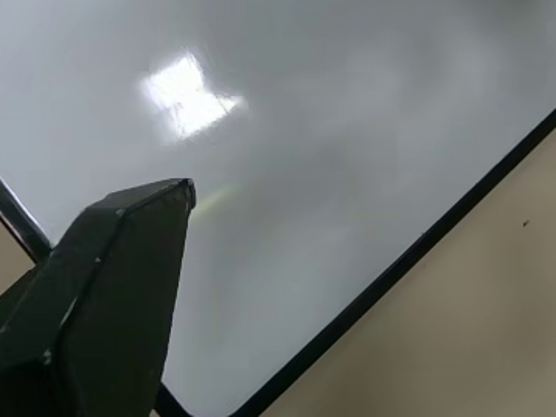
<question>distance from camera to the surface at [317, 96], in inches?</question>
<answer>That's 6.3 inches.</answer>
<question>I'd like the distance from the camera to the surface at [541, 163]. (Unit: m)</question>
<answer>Its depth is about 0.175 meters.</answer>
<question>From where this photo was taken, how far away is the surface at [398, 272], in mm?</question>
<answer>161 millimeters.</answer>
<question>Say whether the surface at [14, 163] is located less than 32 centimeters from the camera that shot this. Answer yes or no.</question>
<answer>Yes</answer>
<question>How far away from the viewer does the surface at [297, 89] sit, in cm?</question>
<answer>Maybe 15.9 centimeters.</answer>
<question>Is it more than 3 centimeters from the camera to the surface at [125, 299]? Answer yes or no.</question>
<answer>Yes</answer>
